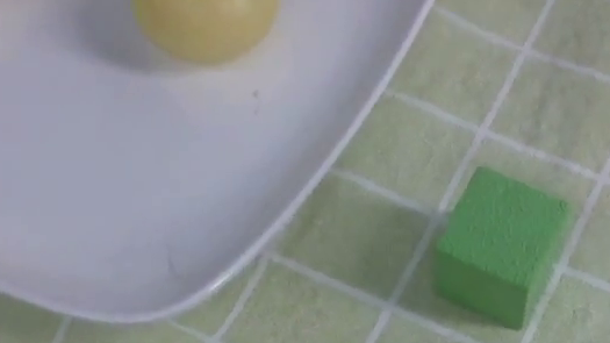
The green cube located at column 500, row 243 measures 37 mm across.
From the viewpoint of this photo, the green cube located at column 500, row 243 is 340 mm away.
